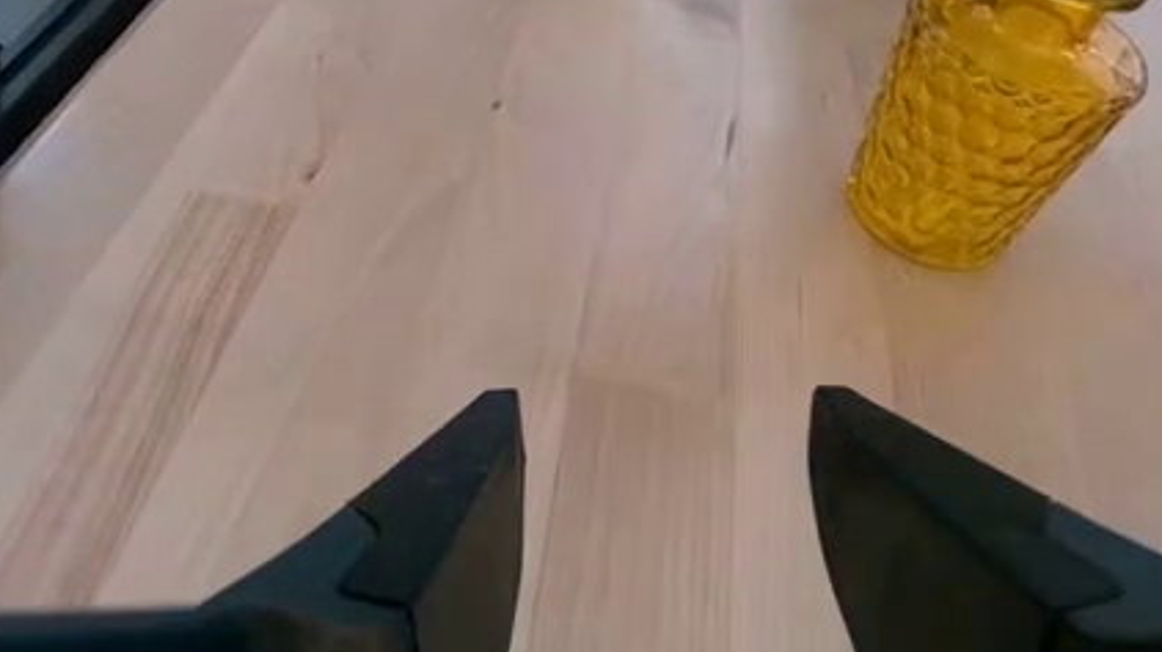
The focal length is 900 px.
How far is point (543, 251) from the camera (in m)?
0.28
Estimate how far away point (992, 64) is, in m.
0.25
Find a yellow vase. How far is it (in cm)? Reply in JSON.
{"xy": [1011, 81], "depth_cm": 25.1}
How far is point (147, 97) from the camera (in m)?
0.31
